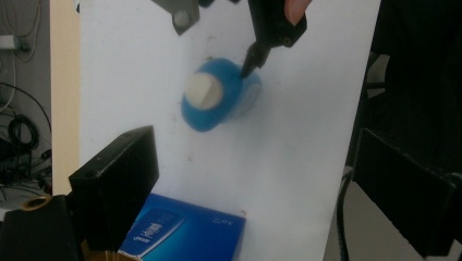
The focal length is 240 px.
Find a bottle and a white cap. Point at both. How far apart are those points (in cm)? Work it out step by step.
Bottle: pixel (220, 95), depth ≈ 21.3 cm
White cap: pixel (204, 89), depth ≈ 20.3 cm
Gap across the image ≈ 1.4 cm
Depth gap = 21.3 - 20.3 = 1.0 cm
Straight-line distance = √(gap across the image² + depth gap²) = √(1.4² + 1.0²) = 1.7 cm
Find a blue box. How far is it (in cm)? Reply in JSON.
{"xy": [182, 231], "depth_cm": 36.1}
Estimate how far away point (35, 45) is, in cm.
128.9
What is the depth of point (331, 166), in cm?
37.7
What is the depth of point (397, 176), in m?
0.073
